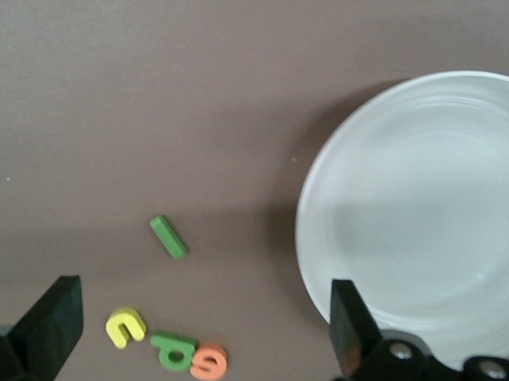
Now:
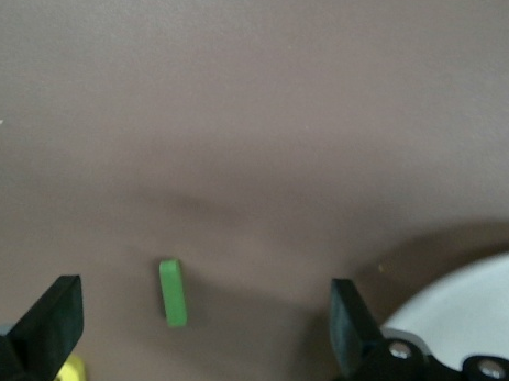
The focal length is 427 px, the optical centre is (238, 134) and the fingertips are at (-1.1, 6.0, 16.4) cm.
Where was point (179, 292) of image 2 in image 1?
[171, 234]
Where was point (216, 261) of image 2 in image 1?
[185, 204]
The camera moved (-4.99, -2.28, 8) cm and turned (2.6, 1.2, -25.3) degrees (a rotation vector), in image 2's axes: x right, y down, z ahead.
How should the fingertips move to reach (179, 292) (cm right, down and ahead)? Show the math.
Same point in image 1: (171, 234)
Lens distortion: small
Without the rotation = (171, 234) rotated by (-2.6, -1.2, 25.3) degrees = (120, 214)
Disparity in y = 214 - 292 = -78 px
Pixels from centre = 214 - 134 = 80 px
Depth = (focal length · move down - pixels from centre · move ahead) / disparity = (427 · (-2.28) - 80 · 8) / (-78) = (-973.56 - 640) / (-78) = -1613.56 / (-78) = 20.7 cm
Right of the camera = (x - centre x) · depth / focal length = (179 - 238) · 20.7 / 427 = -2.9 cm
Down from the camera = (y - centre y) · depth / focal length = (292 - 134) · 20.7 / 427 = 7.7 cm
From the fingertips = (right, down, depth) - fingertips = (-2.9, 7.7, 20.7) - (-1.1, 6.0, 16.4) = (-1.8, 1.7, 4.3) cm
Between the fingers? no
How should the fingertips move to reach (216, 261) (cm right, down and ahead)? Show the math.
Same point in image 1: (185, 204)
Lens distortion: small
Without the rotation = (185, 204) rotated by (-2.6, -1.2, 25.3) degrees = (146, 192)
Disparity in x = 146 - 216 = -70 px
Pixels from centre = 146 - 238 = -92 px
Depth = (focal length · move right - pixels from centre · move ahead) / disparity = (427 · (-4.99) - (-92) · 8) / (-70) = (-2130.73 - (-736)) / (-70) = -1394.73 / (-70) = 19.9 cm
Right of the camera = (x - centre x) · depth / focal length = (216 - 238) · 19.9 / 427 = -1.0 cm
Down from the camera = (y - centre y) · depth / focal length = (261 - 134) · 19.9 / 427 = 5.9 cm
From the fingertips = (right, down, depth) - fingertips = (-1.0, 5.9, 19.9) - (-1.1, 6.0, 16.4) = (0.1, -0.1, 3.5) cm
Between the fingers? no
